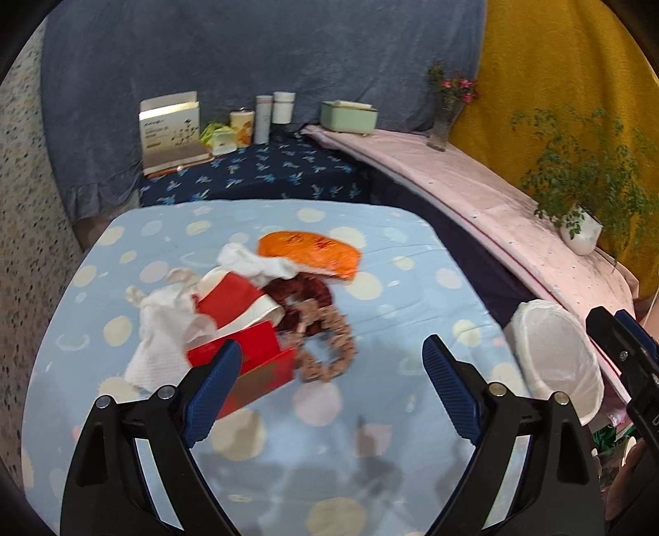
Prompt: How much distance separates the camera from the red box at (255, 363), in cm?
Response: ~19.9 centimeters

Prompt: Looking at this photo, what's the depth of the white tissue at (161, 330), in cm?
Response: ~20.3 centimeters

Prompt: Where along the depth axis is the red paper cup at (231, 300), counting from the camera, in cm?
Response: ~24.1 centimeters

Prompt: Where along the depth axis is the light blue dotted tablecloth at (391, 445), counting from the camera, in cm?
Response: ~18.7 centimeters

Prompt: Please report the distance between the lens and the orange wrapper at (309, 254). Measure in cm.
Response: ~32.0 centimeters

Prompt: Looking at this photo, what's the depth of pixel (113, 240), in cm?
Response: ~33.5 centimeters

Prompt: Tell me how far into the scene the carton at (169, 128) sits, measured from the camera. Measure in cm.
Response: ~60.6 centimeters

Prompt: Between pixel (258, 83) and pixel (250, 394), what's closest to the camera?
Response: pixel (250, 394)

